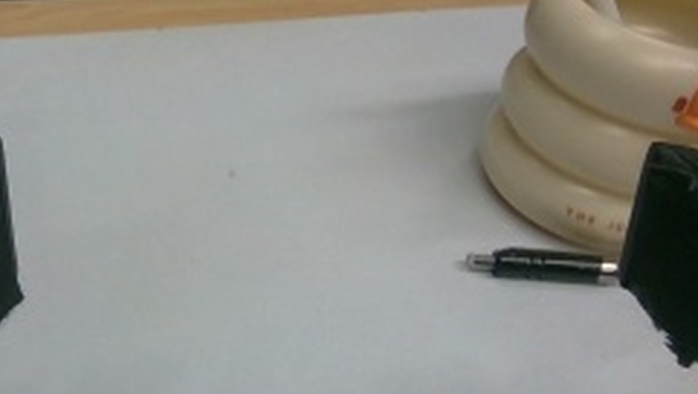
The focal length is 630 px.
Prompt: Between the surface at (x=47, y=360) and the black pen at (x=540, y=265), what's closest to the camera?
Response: In this photo, of the surface at (x=47, y=360) and the black pen at (x=540, y=265), the one closer to the camera is the surface at (x=47, y=360).

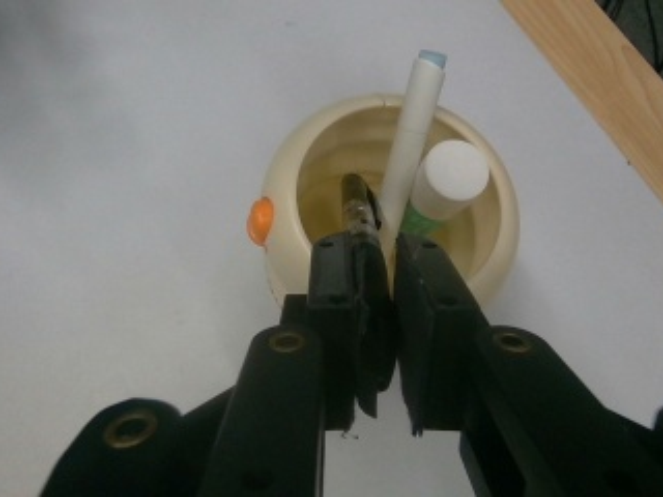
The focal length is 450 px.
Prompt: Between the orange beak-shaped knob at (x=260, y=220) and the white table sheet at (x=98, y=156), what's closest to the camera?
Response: In this photo, of the orange beak-shaped knob at (x=260, y=220) and the white table sheet at (x=98, y=156), the one closer to the camera is the orange beak-shaped knob.

